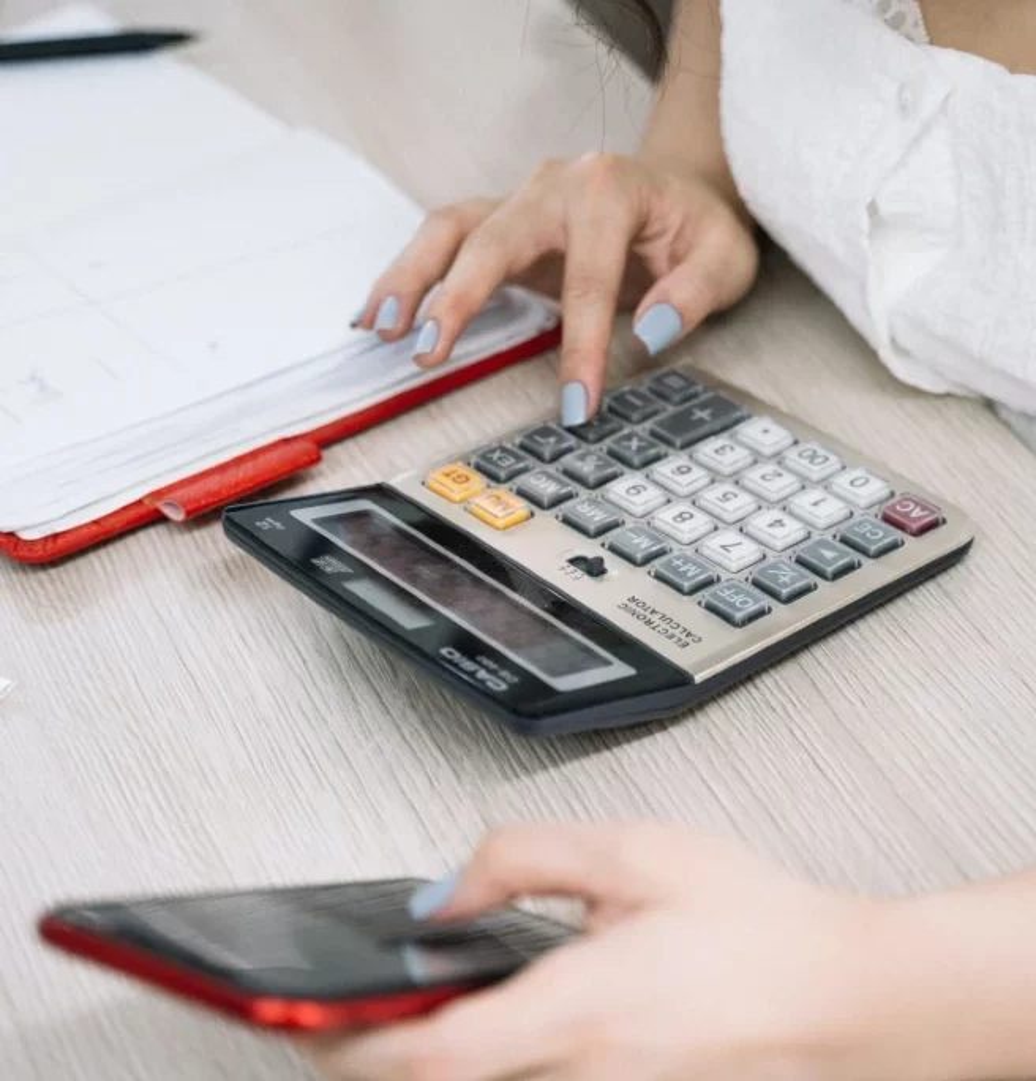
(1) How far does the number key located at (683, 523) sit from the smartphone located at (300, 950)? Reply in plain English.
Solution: The distance separating the smartphone located at (300, 950) and the number key located at (683, 523) is roughly 244 mm.
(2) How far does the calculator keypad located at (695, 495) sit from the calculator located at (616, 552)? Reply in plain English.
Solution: The distance separating the calculator located at (616, 552) and the calculator keypad located at (695, 495) is roughly 43 mm.
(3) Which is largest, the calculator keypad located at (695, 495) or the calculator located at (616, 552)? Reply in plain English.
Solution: Between the calculator keypad located at (695, 495) and the calculator located at (616, 552), the physically larger object is the calculator.
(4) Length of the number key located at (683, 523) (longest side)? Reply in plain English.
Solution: Measured along its longest side, the number key located at (683, 523) is about 19 mm.
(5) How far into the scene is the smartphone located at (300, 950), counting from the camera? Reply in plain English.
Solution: From where the picture was taken, the smartphone located at (300, 950) is about 463 mm away.
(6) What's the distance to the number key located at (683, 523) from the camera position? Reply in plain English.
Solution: The number key located at (683, 523) appears at a camera distance of 665 mm.
